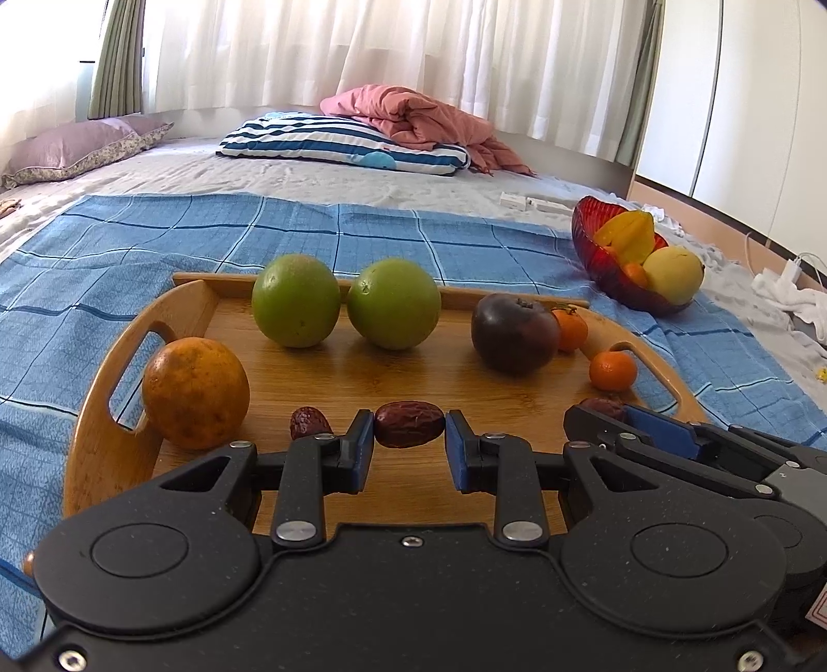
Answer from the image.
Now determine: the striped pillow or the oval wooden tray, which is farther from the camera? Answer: The striped pillow
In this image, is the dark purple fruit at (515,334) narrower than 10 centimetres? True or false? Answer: True
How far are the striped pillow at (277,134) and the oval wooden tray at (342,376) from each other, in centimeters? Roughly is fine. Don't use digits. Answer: Ninety-four centimetres
